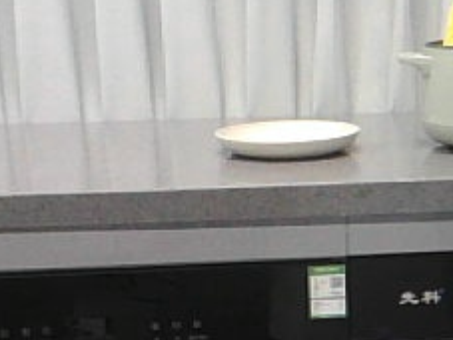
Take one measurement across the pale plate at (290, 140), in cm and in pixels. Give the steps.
Physical span ≈ 17.6 cm
Endpoints: (218, 140), (354, 140)
Apparent span = 354 - 218 = 136 px
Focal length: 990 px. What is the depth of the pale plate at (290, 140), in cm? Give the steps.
Distance = focal length · physical span / apparent span = 990 · 17.6 / 136 = 128.1 cm
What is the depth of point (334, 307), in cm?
117.4
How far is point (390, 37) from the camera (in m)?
1.69
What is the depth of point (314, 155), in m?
1.27
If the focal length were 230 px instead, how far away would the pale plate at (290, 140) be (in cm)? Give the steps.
Distance = focal length · physical span / apparent span = 230 · 17.6 / 136 = 29.8 cm
